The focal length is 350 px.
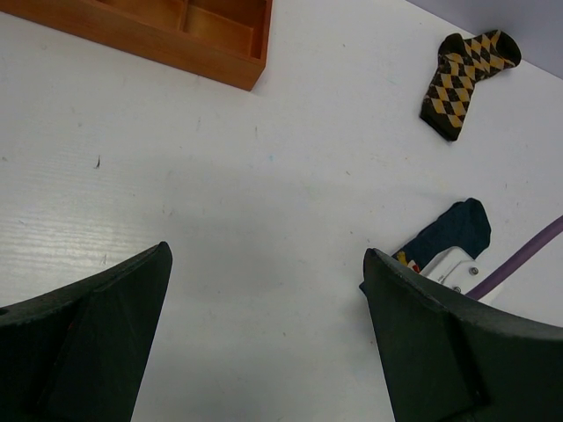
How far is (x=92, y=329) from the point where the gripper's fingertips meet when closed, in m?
0.075

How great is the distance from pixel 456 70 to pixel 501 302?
371mm

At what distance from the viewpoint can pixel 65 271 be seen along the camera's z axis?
0.284 m

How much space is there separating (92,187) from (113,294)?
0.805 ft

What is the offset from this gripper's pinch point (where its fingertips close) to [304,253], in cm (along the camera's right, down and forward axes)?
(3.3, 2.7, 23.0)

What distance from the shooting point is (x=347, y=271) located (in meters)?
0.396

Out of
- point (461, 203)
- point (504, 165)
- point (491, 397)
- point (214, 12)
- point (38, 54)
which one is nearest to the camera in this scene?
point (491, 397)

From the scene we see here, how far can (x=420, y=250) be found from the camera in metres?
0.434

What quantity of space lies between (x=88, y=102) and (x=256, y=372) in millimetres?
302

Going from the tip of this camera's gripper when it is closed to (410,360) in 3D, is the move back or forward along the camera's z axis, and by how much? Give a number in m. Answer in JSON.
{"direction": "back", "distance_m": 0.053}

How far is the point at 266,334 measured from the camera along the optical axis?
0.340 meters

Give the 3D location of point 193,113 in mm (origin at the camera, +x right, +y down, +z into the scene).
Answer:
(-91, -105, 364)

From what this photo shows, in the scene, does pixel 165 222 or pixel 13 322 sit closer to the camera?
pixel 13 322

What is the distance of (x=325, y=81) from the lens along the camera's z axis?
17.81 inches

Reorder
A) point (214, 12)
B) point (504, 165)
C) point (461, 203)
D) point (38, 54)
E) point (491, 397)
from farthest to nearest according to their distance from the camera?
point (504, 165), point (461, 203), point (214, 12), point (38, 54), point (491, 397)

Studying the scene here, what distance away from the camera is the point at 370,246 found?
41.8cm

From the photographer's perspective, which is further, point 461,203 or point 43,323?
point 461,203

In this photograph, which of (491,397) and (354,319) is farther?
(354,319)

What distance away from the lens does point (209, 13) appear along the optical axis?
15.74 inches

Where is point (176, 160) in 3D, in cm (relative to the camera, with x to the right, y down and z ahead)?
(-10.4, -5.3, 34.5)

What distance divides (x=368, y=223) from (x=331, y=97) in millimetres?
172

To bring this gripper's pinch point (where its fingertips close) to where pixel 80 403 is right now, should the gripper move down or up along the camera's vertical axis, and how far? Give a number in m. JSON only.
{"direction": "down", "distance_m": 0.029}

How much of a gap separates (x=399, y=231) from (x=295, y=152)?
0.170m

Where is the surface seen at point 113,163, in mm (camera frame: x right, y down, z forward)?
(-156, -46, 319)

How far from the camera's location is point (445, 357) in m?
0.076

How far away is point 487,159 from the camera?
55.9cm

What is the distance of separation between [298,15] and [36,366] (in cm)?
49.9
